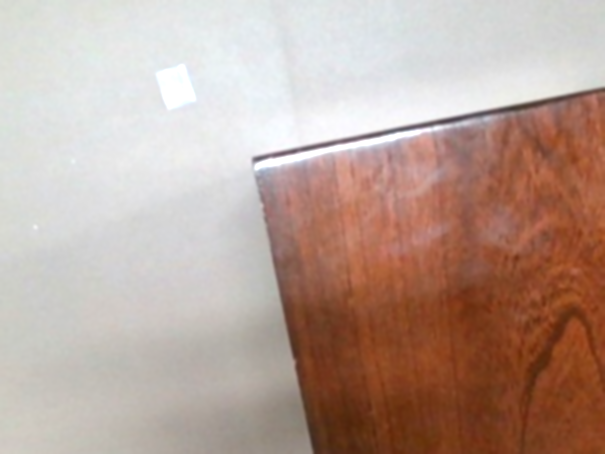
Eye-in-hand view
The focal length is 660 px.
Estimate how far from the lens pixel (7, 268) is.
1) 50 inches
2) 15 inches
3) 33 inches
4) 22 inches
4
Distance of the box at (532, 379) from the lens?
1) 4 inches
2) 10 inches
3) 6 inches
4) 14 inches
4
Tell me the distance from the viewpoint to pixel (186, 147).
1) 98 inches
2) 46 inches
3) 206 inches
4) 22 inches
4
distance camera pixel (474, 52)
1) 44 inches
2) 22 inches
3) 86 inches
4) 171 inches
2
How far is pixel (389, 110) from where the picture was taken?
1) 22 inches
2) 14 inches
1
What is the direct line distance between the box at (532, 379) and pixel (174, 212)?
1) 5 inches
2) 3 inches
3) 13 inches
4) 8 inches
3
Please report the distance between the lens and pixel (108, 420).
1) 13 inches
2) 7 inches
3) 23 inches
3
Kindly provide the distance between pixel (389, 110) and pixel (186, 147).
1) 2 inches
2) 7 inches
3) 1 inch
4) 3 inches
2
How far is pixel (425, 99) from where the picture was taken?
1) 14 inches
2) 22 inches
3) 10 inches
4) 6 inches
2
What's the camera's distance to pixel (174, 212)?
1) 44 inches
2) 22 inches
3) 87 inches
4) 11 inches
2
